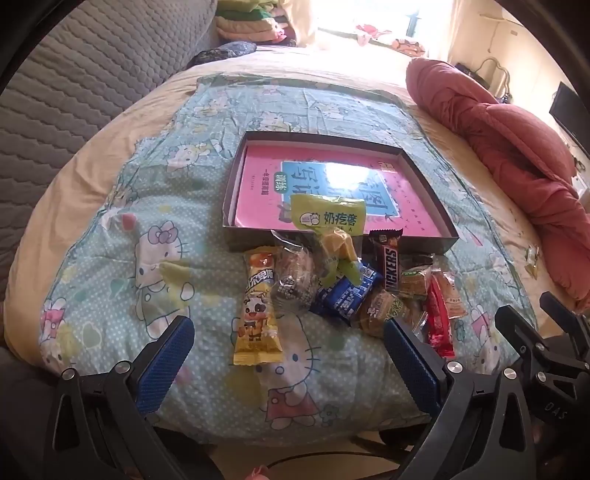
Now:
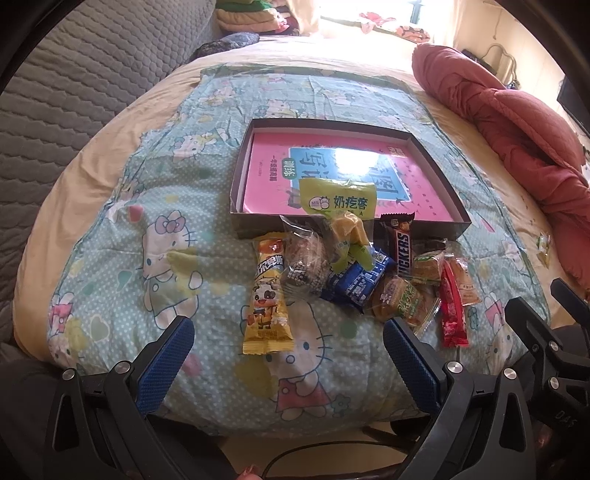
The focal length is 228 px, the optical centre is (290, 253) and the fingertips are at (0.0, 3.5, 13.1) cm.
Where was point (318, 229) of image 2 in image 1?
[308, 244]
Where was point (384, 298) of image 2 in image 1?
[371, 312]
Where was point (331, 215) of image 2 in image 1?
[321, 230]
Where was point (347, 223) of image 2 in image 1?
[336, 240]
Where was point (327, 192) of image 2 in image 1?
[317, 208]
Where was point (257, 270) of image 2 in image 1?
[248, 283]
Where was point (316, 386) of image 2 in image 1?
[305, 396]
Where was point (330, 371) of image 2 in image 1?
[319, 382]
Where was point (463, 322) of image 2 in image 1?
[449, 334]
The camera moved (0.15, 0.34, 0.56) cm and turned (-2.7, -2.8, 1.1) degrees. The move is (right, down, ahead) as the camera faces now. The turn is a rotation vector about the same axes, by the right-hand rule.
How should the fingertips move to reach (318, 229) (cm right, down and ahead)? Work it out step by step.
In image 1: (308, 244)
Lens distortion: small
Corrected for the turn = (308, 244) rotated by (2.7, 2.8, -1.1) degrees = (319, 233)
Shift in y = 233 - 229 = 4 px, too small to triangulate
Depth ≈ 20.6 cm
Right of the camera = (x - centre x) * depth / focal length = (318 - 290) * 20.6 / 228 = 2.5 cm
Down from the camera = (y - centre y) * depth / focal length = (229 - 253) * 20.6 / 228 = -2.2 cm
From the fingertips = (right, down, depth) - fingertips = (2.5, -2.2, 20.6) - (0.0, 3.5, 13.1) = (2.5, -5.7, 7.5) cm
Is that point where the fingertips would close? no
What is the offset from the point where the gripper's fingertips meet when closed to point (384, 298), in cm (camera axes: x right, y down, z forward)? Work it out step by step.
In image 1: (371, 312)
Lens distortion: small
Corrected for the turn = (371, 312) rotated by (2.7, 2.8, -1.1) degrees = (384, 300)
Shift in y = 300 - 298 = 2 px, too small to triangulate
Depth ≈ 19.0 cm
Right of the camera ≈ 8.4 cm
Down from the camera ≈ 4.0 cm
From the fingertips = (right, down, depth) - fingertips = (8.4, 4.0, 19.0) - (0.0, 3.5, 13.1) = (8.4, 0.5, 5.9) cm
Is that point where the fingertips would close? no
